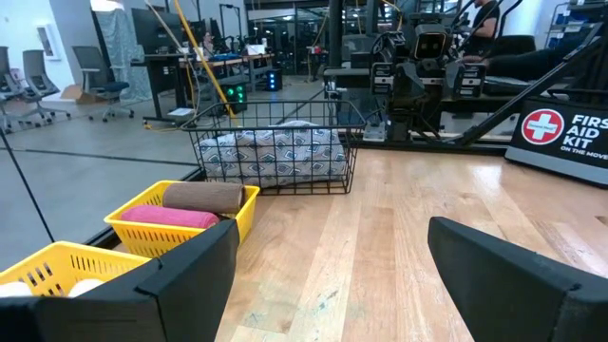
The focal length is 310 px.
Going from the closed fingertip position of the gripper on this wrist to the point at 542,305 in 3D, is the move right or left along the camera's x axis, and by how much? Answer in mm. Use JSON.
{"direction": "right", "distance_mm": 38}

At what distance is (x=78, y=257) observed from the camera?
29.6cm

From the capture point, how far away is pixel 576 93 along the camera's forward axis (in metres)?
0.552

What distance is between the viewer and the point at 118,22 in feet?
14.563

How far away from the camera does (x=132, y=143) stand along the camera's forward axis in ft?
11.299

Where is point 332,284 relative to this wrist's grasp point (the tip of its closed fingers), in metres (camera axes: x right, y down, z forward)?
(0.017, 0.095, 0.209)

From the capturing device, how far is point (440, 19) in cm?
52.4

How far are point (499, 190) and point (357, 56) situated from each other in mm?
753

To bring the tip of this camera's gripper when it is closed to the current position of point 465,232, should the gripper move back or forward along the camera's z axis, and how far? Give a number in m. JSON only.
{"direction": "back", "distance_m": 0.020}

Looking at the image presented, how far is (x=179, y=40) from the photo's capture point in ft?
12.946

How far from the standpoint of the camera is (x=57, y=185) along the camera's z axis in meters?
2.481

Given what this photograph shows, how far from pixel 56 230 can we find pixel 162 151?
143.5cm

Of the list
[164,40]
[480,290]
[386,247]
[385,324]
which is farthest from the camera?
[164,40]

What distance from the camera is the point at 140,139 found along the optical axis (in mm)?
3589

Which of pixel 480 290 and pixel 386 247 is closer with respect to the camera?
pixel 480 290

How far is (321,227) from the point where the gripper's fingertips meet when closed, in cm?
31.2

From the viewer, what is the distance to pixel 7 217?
2.039 meters

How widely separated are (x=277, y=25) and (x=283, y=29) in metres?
0.113

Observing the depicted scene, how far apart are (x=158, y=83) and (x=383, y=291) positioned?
4.334 meters

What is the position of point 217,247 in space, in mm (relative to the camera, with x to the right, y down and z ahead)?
(-25, 20, 85)

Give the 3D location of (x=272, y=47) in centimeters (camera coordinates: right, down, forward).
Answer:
(-56.0, -205.6, 499.5)

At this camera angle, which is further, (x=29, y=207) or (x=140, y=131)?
(x=140, y=131)

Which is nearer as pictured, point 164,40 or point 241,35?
point 164,40

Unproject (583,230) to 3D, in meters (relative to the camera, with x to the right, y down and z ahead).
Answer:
(0.363, 0.073, 0.398)

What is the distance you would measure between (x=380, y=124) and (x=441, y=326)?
59.8 cm

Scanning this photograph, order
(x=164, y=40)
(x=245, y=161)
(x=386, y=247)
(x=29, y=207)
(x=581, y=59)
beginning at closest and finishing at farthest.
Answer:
(x=386, y=247), (x=245, y=161), (x=581, y=59), (x=29, y=207), (x=164, y=40)

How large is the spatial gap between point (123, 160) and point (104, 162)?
16.7 cm
